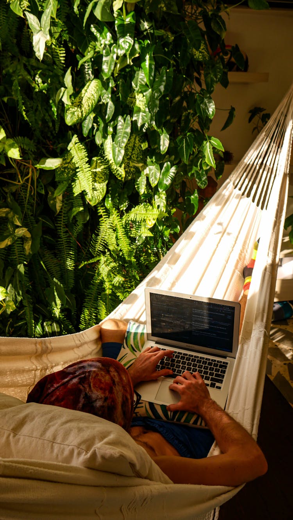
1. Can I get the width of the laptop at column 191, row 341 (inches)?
12.5
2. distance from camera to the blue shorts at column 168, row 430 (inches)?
60.2
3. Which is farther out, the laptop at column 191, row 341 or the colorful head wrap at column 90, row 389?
laptop
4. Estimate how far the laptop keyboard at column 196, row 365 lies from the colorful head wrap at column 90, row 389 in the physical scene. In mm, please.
528
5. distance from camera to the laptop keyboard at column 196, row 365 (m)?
1.758
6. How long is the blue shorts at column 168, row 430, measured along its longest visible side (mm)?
431
